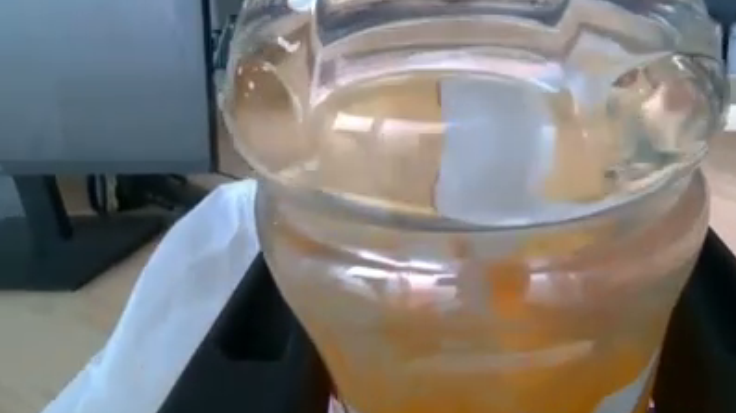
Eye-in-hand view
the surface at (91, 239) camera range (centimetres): 75
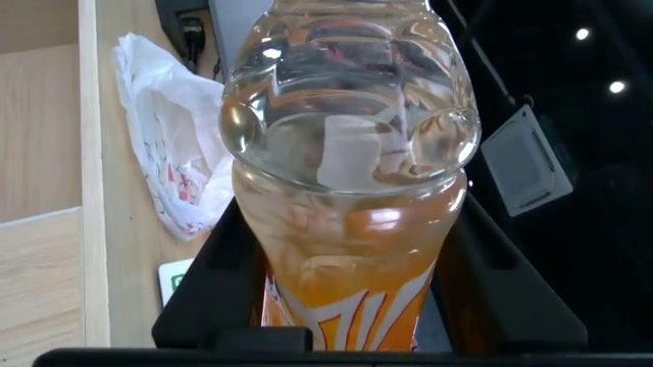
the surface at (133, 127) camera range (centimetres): 39
